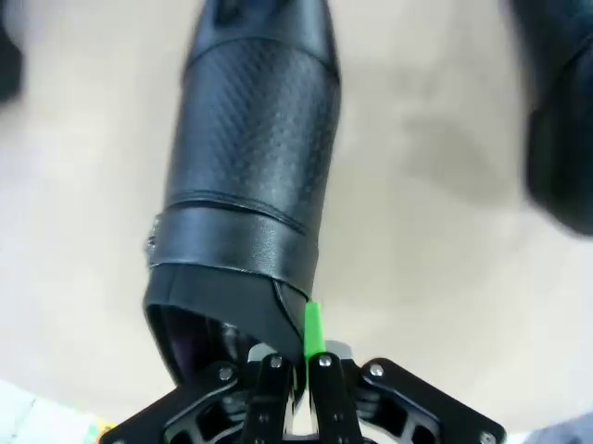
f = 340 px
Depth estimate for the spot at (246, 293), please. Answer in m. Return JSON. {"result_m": 0.109}
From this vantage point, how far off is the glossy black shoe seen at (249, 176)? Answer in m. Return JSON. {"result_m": 0.115}
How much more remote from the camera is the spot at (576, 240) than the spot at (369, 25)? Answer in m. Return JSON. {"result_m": 0.032}
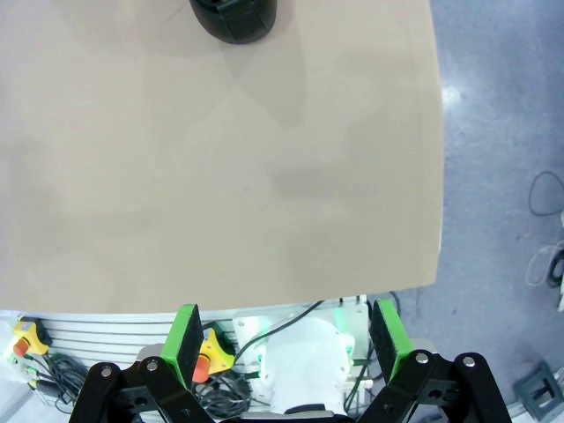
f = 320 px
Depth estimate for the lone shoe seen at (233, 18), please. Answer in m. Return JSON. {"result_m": 0.194}
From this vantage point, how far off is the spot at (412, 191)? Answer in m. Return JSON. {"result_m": 0.326}
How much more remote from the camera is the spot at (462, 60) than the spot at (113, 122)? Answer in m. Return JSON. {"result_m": 0.728}
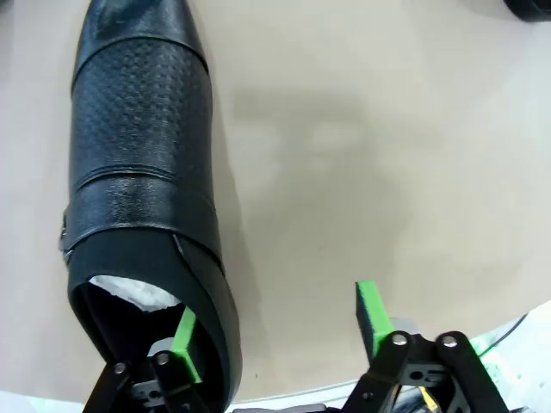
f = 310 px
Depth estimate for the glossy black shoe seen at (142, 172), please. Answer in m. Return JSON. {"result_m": 0.115}
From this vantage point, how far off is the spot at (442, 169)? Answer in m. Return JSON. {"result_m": 0.197}
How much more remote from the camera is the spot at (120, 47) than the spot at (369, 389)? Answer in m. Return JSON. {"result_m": 0.046}
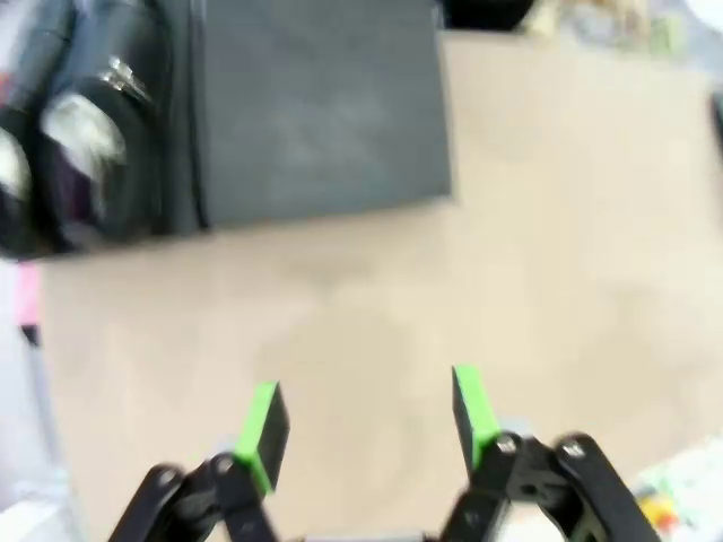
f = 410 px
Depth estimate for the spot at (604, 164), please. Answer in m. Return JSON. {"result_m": 0.425}
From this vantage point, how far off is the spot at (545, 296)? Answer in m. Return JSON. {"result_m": 0.410}
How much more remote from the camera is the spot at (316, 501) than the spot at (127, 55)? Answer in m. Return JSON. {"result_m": 0.140}
